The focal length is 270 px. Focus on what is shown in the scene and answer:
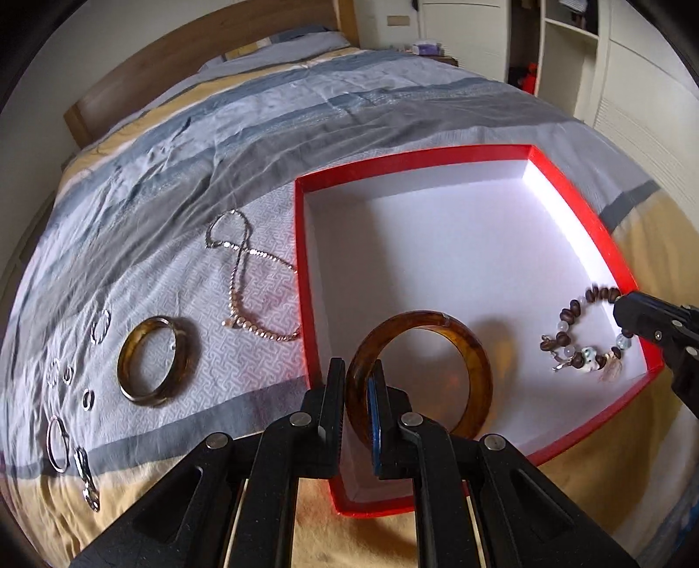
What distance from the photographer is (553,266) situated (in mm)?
158

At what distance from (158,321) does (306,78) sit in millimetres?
729

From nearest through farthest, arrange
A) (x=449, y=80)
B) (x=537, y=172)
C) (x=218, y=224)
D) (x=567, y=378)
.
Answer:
(x=567, y=378) → (x=537, y=172) → (x=218, y=224) → (x=449, y=80)

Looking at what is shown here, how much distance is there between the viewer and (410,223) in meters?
0.189

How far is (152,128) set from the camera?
0.669 meters

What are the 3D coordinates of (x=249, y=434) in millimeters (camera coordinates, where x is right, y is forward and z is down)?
(-58, 127, 76)

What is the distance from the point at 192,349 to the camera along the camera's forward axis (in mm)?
162

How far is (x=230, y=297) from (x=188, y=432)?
100mm

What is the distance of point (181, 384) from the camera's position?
0.148 meters

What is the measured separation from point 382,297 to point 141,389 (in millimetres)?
189

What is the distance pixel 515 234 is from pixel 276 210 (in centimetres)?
20.0

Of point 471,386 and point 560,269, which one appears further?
point 560,269

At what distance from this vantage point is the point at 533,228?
175 mm

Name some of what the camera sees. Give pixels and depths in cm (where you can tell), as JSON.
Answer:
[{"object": "amber bangle", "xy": [474, 363]}, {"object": "red-rimmed white box", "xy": [411, 160], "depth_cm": 17.9}, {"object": "bracelet", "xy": [570, 349]}, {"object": "silver chain necklace", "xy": [245, 280]}]

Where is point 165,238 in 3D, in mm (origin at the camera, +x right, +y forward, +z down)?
(-203, 233, -63)

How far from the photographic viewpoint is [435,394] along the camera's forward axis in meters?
0.132

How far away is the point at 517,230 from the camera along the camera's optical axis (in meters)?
0.176

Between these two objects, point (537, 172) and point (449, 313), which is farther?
point (537, 172)
